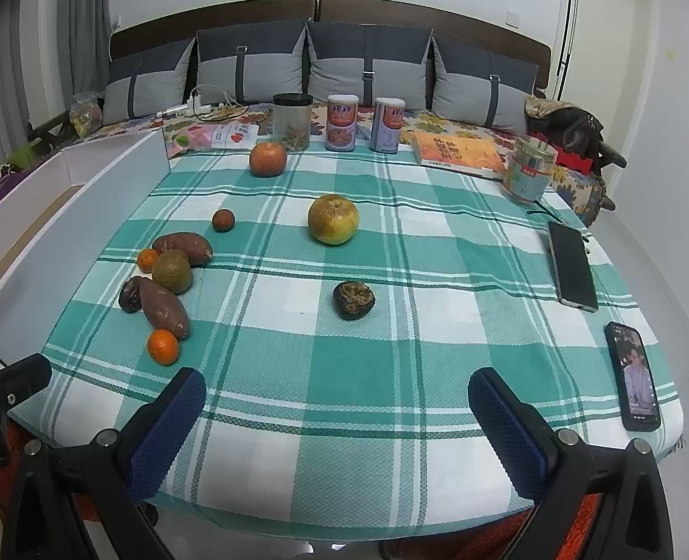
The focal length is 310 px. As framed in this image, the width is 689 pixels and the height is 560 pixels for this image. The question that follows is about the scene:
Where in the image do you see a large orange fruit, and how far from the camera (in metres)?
(268, 159), 0.497 metres

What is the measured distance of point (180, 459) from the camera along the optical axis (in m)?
0.191

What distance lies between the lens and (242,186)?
19.41 inches

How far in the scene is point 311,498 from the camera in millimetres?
186

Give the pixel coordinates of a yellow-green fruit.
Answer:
(332, 218)

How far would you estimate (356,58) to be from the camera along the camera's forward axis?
1.129 metres

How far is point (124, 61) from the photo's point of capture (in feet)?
3.518

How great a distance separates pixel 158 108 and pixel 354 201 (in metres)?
1.396

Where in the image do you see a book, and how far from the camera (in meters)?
(459, 154), 0.619 meters

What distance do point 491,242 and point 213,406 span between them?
41.3 centimetres

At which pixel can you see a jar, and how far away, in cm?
(291, 123), 58.3 cm

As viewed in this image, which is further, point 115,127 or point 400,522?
point 115,127

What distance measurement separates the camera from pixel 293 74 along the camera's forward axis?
3.916 ft

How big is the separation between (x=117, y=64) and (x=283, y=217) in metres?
1.765

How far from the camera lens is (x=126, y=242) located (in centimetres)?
37.4

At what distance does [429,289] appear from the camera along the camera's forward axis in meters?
0.348

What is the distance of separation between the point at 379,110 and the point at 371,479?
632 mm

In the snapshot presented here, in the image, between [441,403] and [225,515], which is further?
[441,403]

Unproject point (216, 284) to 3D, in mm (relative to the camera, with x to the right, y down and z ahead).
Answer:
(-143, 5, 328)

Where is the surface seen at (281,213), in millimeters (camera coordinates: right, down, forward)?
(-92, -97, 439)

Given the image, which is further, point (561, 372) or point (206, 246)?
point (206, 246)
